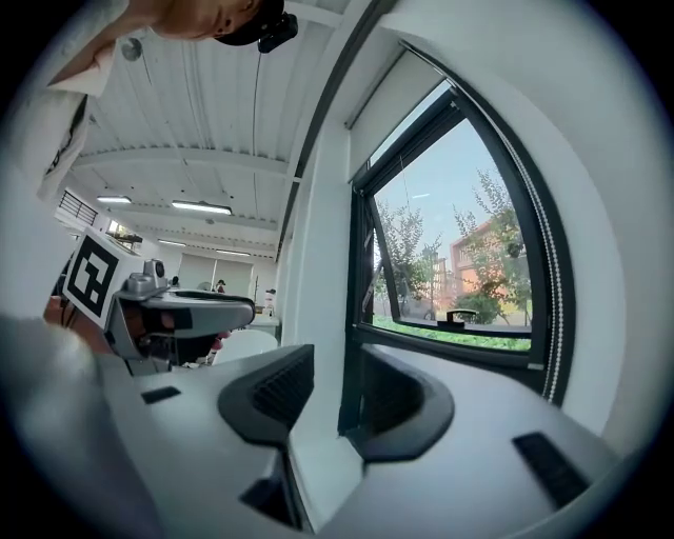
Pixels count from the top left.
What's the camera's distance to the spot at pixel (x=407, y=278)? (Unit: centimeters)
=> roughly 74.4 centimeters
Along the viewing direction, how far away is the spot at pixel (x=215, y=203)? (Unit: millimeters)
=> roughly 2425 millimeters
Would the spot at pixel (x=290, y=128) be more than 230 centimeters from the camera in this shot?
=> no
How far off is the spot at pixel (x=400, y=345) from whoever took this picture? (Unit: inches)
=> roughly 18.6 inches
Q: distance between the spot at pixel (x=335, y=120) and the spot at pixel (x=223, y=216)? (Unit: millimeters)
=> roughly 2866 millimeters
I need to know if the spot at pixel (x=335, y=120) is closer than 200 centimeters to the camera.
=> yes
